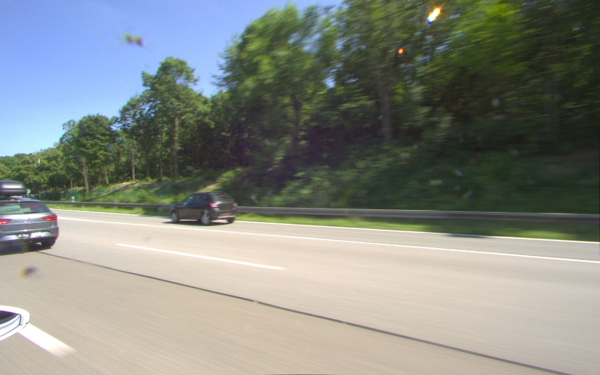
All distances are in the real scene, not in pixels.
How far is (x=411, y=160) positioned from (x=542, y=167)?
6451mm

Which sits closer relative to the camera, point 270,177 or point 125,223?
point 125,223

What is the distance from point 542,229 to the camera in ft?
40.3

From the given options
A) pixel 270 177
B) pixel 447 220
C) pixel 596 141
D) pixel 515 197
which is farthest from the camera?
pixel 270 177

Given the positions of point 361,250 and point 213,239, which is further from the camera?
point 213,239

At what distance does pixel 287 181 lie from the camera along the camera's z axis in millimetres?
21957

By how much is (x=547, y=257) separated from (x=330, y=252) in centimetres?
517

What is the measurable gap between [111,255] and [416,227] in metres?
10.9

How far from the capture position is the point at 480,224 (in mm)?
13481

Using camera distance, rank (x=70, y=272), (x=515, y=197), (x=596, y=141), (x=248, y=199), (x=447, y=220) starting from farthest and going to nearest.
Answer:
(x=248, y=199), (x=596, y=141), (x=515, y=197), (x=447, y=220), (x=70, y=272)

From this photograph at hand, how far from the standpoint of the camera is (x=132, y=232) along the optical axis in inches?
505

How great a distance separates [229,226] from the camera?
15.3 meters

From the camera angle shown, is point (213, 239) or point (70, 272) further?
point (213, 239)

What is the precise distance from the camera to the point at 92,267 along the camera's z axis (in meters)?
6.70

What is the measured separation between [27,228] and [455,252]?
34.5 feet

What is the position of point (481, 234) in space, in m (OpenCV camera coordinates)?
(6.54, 1.43, 11.11)

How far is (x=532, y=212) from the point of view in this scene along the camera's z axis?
1315 cm

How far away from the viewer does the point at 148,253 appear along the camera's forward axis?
8.20 metres

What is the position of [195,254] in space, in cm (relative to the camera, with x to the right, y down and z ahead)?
(-272, 154, 798)

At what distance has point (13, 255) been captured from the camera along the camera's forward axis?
8.06 metres

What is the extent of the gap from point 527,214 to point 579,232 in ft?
9.75

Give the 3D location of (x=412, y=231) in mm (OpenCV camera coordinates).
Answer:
(4516, 1482, 12352)

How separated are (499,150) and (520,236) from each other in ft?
30.0
